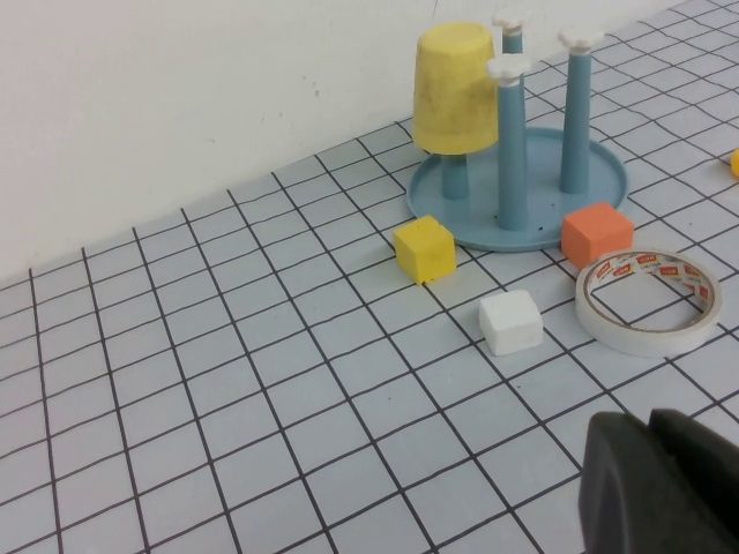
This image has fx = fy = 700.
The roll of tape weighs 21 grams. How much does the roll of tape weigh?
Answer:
21 grams
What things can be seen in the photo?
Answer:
A blue stand with a yellow cup on it, a yellow block, a white block, an orange block, a roll of tape, part of a yellow object at the right edge, and dark gripper fingers.
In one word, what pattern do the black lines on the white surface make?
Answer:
Grid
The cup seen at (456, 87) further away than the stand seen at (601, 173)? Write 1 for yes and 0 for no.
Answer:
0
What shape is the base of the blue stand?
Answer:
Round, like a disc
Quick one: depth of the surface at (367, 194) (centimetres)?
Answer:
66.0 cm
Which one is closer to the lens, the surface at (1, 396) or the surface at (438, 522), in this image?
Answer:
the surface at (438, 522)
